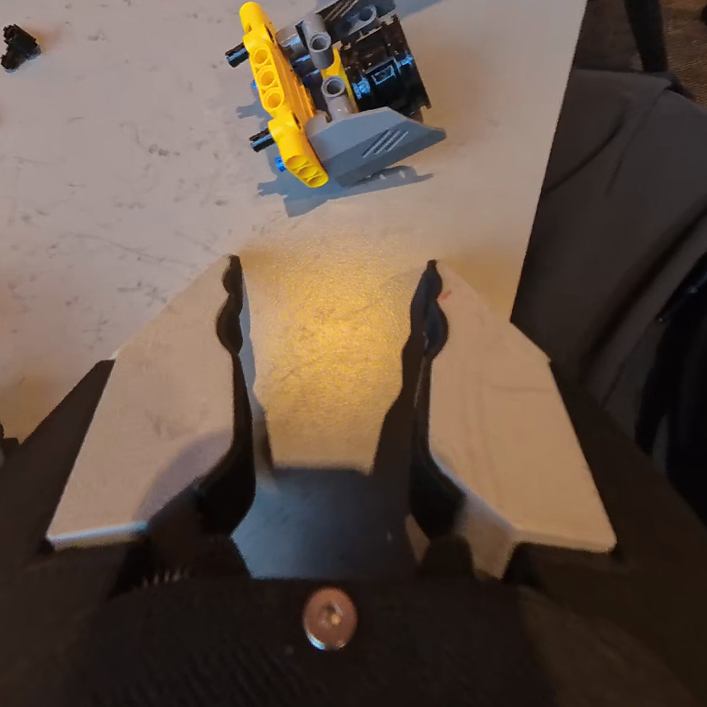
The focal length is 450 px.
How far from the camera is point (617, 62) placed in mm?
913

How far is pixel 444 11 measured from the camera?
0.551 ft

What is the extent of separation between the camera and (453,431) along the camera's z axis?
79mm

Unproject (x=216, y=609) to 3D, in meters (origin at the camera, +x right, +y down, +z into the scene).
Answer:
(-0.016, 0.028, 0.054)

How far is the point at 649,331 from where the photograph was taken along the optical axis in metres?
0.238

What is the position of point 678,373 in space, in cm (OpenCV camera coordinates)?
(15.3, 0.6, 22.3)

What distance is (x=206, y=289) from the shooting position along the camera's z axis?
11.1cm

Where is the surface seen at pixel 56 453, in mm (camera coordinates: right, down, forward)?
(-48, 15, 73)

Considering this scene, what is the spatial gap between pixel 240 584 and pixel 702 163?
32.7cm

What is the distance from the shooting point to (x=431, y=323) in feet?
0.353

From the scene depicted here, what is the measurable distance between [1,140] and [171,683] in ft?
0.603

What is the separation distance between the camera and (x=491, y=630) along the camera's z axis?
2.10 inches

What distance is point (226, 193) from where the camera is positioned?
0.152 m

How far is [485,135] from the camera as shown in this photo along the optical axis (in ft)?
0.532
